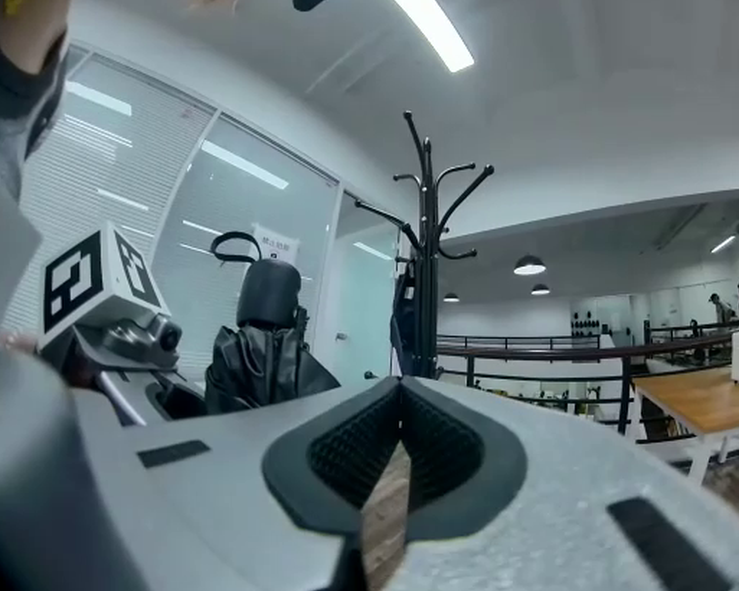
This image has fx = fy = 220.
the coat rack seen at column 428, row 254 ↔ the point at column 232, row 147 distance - 152.7 centimetres.
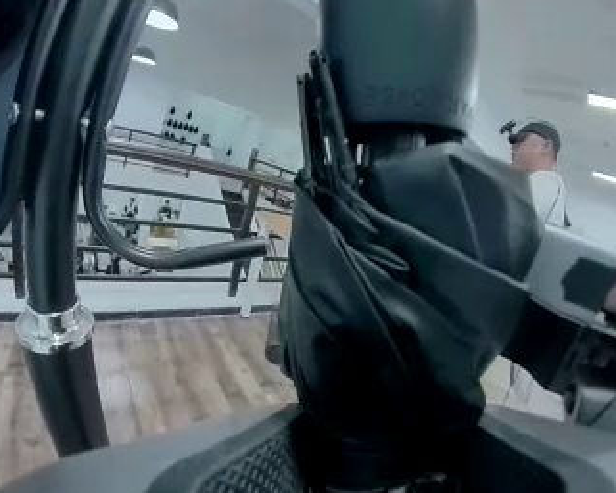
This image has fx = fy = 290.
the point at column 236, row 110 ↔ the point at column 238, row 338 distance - 614.3 centimetres.
